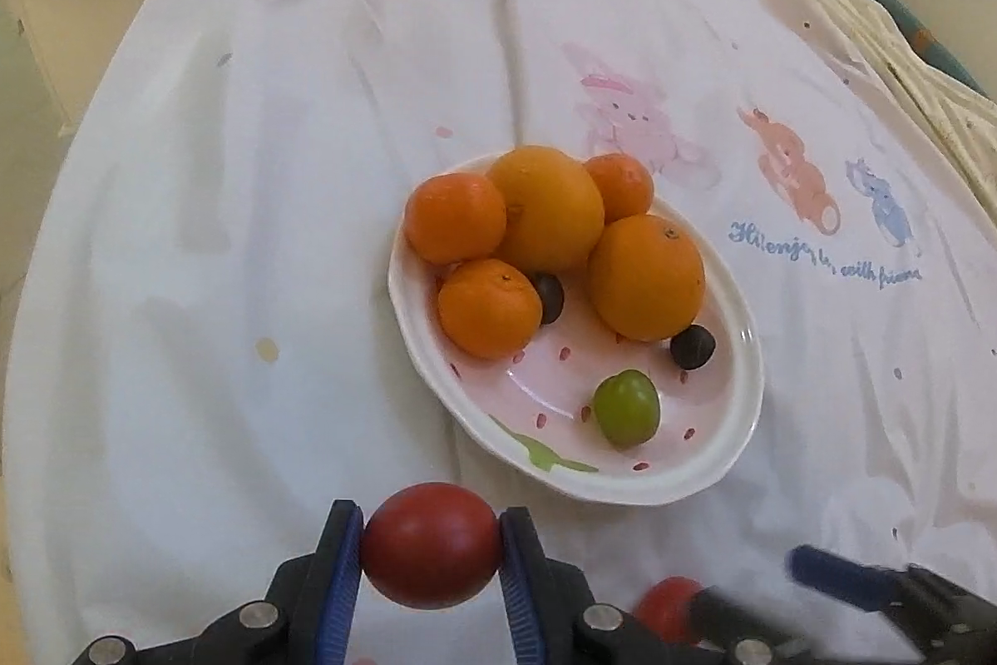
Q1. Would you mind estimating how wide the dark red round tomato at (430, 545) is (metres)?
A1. 0.030 m

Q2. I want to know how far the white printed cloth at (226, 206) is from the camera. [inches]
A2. 7.8 in

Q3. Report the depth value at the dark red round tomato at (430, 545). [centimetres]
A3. 10.0 cm

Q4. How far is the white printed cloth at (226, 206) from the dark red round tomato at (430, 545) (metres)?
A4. 0.171 m

